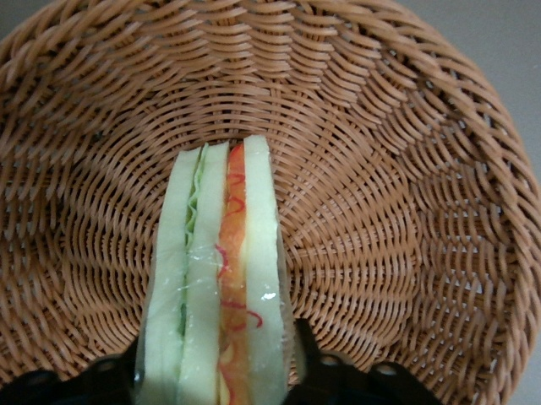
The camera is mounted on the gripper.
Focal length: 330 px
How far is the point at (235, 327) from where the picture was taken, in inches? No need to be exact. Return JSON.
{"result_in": 5}
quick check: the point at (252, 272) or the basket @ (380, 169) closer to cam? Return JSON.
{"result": "point at (252, 272)"}
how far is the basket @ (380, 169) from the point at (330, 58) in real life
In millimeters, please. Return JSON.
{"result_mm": 66}
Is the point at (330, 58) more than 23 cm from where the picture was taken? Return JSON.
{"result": false}
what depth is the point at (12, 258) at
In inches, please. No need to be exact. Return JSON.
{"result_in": 7}
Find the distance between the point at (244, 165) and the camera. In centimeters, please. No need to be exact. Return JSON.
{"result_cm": 15}
